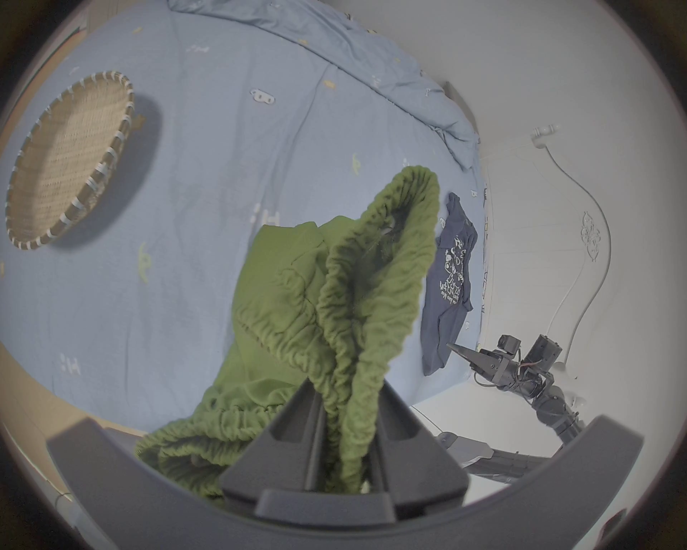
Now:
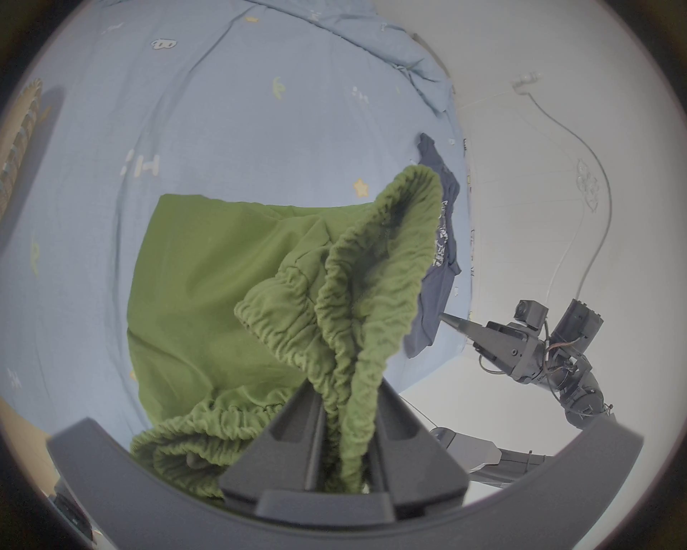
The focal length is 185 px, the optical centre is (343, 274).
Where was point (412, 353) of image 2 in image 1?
[428, 372]
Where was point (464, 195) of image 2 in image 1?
[481, 242]
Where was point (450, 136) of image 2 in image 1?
[473, 188]
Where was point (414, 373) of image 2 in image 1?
[429, 389]
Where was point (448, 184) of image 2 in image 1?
[467, 235]
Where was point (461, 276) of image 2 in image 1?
[473, 312]
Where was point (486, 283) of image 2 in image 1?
[494, 319]
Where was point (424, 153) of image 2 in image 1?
[451, 211]
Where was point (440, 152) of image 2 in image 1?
[464, 207]
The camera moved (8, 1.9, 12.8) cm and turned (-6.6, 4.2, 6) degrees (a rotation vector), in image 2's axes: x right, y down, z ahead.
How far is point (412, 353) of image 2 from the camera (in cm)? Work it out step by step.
Same point in image 1: (428, 372)
Lens distortion: too large to triangulate
Depth ≈ 42.1 cm
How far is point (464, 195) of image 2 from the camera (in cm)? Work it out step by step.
Same point in image 1: (481, 242)
Lens distortion: too large to triangulate
Depth ≈ 67.0 cm
